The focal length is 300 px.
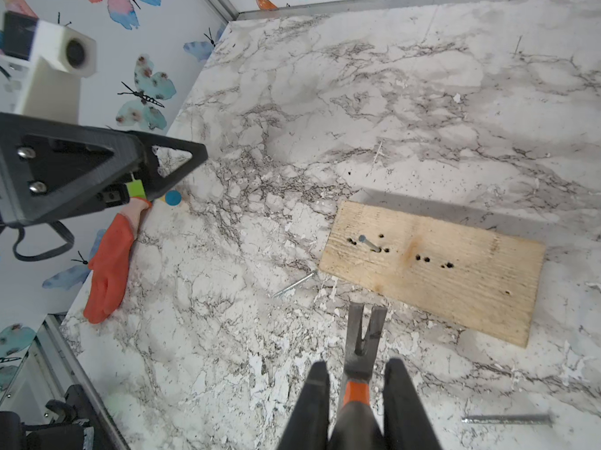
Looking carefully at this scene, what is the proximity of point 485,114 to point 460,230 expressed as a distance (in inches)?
5.79

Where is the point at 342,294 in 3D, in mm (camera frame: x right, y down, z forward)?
(51, 74, 345)

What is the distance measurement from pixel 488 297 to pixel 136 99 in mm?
758

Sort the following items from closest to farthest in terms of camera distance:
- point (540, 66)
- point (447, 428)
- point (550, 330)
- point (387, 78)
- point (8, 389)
point (550, 330) → point (447, 428) → point (540, 66) → point (387, 78) → point (8, 389)

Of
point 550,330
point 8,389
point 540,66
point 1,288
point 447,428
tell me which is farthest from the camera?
point 8,389

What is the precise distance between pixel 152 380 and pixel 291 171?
34.6 centimetres

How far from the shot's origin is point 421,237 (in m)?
0.272

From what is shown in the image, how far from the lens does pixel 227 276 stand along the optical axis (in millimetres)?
461

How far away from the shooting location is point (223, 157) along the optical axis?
0.558 metres

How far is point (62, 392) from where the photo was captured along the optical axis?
23.32 inches

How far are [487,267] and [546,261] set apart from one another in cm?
6.2

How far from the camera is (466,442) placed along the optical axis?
24.1cm

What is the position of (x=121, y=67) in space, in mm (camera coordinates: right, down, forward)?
(-359, -304, 667)

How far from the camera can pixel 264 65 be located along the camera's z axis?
58.1 cm

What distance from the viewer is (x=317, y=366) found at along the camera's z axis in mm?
83

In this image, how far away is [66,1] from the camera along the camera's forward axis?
585 mm

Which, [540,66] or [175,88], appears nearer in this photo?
[540,66]

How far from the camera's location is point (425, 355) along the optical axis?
277 mm

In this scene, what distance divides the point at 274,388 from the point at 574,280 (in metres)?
0.322

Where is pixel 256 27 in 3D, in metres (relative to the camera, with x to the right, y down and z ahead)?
(-0.090, -0.396, 0.643)

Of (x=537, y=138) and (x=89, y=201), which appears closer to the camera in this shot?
(x=89, y=201)

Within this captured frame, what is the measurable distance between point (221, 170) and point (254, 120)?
10.1cm
